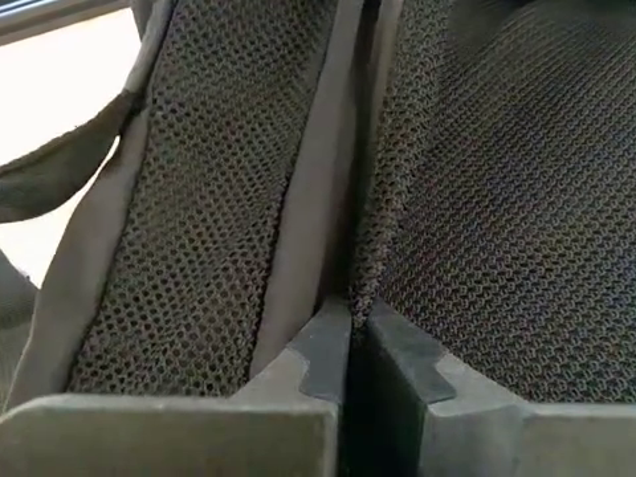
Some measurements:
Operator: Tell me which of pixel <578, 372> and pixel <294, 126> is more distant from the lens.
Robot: pixel <294, 126>
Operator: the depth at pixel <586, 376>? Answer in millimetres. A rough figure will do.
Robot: 110 mm
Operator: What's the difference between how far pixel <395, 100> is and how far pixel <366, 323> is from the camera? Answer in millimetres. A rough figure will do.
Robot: 28 mm
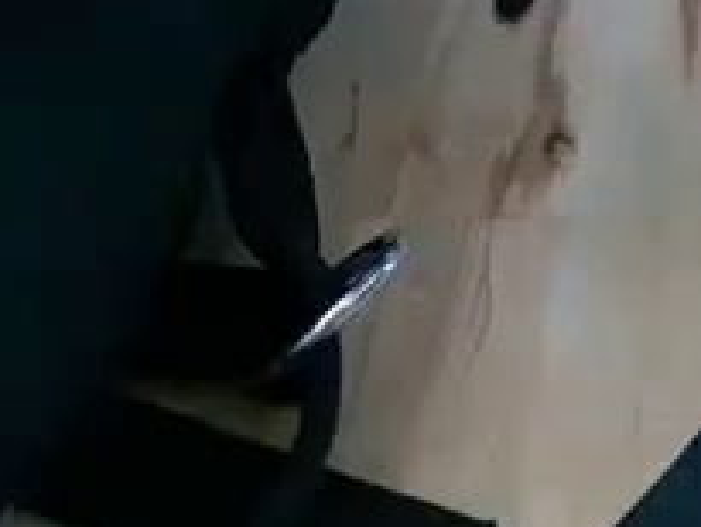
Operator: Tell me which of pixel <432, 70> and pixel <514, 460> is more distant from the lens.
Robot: pixel <432, 70>
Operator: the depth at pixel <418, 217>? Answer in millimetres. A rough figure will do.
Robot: 235 mm
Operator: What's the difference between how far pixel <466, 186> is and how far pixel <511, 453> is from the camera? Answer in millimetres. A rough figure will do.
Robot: 41 mm
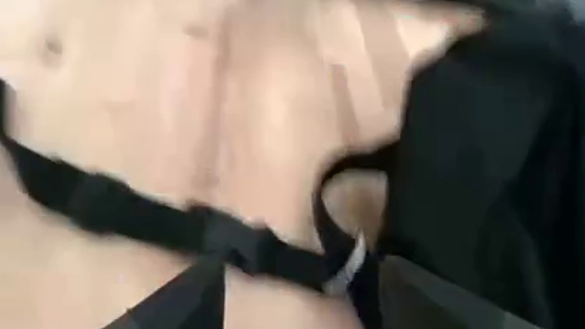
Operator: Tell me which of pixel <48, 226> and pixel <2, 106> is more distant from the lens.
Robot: pixel <2, 106>
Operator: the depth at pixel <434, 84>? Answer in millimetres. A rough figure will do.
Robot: 272 mm
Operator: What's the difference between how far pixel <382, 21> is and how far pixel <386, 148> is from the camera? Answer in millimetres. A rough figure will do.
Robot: 212 mm
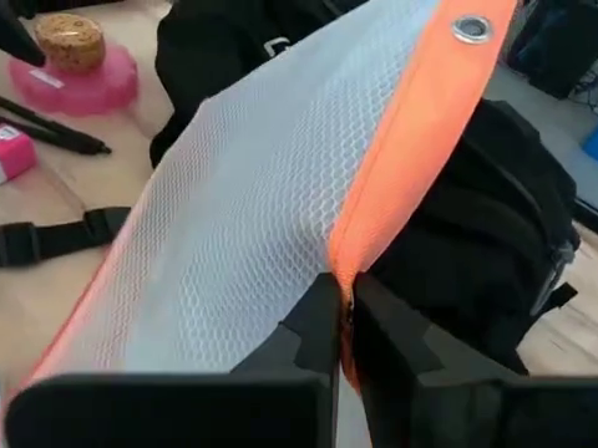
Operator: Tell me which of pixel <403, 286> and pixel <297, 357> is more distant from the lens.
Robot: pixel <403, 286>
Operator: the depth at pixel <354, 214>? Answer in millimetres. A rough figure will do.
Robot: 111 mm
